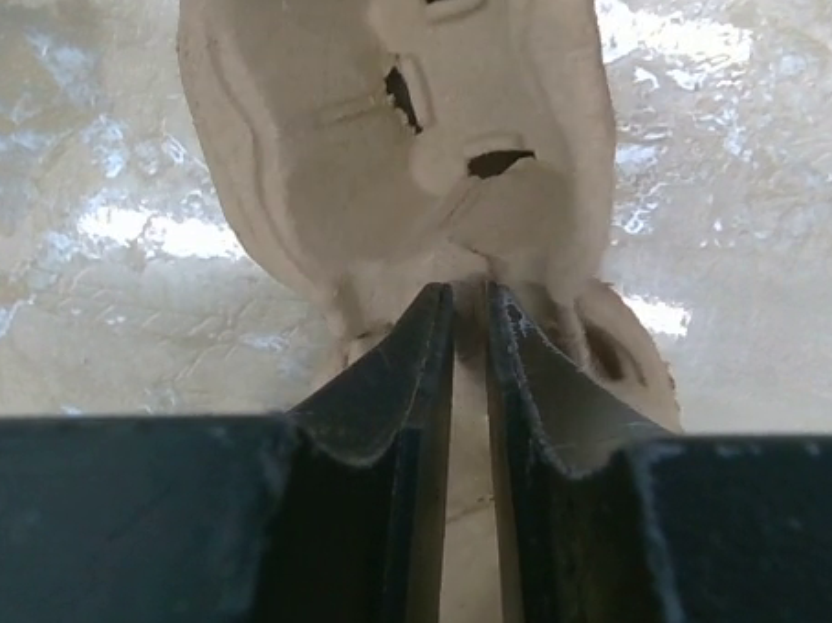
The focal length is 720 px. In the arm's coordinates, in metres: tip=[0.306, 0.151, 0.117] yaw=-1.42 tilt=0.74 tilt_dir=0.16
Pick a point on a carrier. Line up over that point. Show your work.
Carrier: at (387, 92)
Where the gripper would land: (469, 280)
Offset right in the picture ≈ -0.023 m
Offset up in the picture ≈ 0.044 m
Picture right, in the arm's axes = (cos(yaw), sin(yaw)) = (cos(-1.42), sin(-1.42)) = (0.150, -0.989)
Picture up, in the arm's axes = (-sin(yaw), cos(yaw)) = (0.989, 0.150)
Move = offset right * picture right + offset up * picture up = -0.023 * (0.150, -0.989) + 0.044 * (0.989, 0.150) = (0.040, 0.029) m
Target = tip + move = (0.306, 0.151) + (0.040, 0.029) = (0.346, 0.180) m
Length of the move = sqrt(0.040^2 + 0.029^2) = 0.049 m
Lined up before moving (within 0.02 m)? 0.049 >= 0.02, so no
